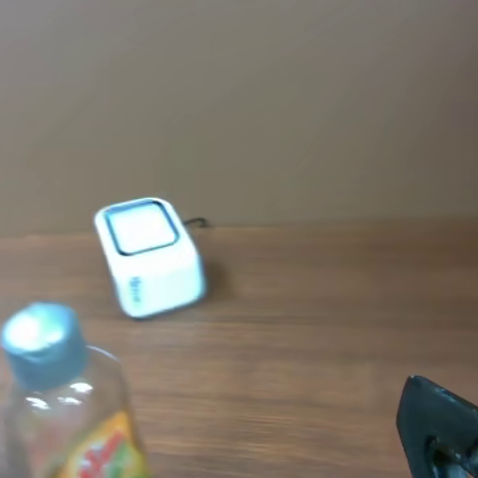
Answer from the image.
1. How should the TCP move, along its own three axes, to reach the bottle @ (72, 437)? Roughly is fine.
Move 5cm left, 8cm down and 6cm forward.
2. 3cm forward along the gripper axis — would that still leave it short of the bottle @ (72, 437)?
Yes.
